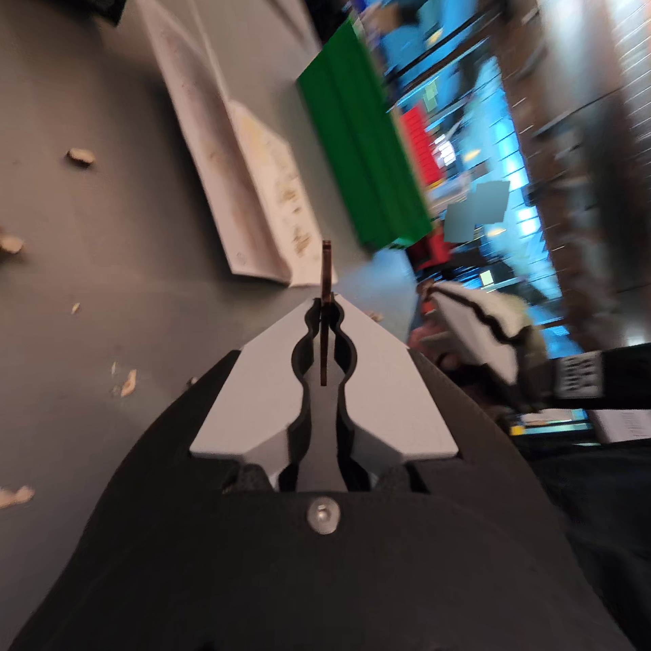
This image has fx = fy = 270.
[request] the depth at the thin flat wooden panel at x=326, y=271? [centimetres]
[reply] Approximately 12.0 centimetres.
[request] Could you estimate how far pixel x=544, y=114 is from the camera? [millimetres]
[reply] 3888 millimetres.
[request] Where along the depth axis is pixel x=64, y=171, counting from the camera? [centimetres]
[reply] Estimated at 11.0 centimetres.
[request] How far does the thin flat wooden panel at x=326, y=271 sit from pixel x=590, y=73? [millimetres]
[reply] Straight line: 4767 millimetres.
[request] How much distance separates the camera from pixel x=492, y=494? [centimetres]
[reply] Roughly 5.6 centimetres.
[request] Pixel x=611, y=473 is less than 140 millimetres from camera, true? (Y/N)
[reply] N
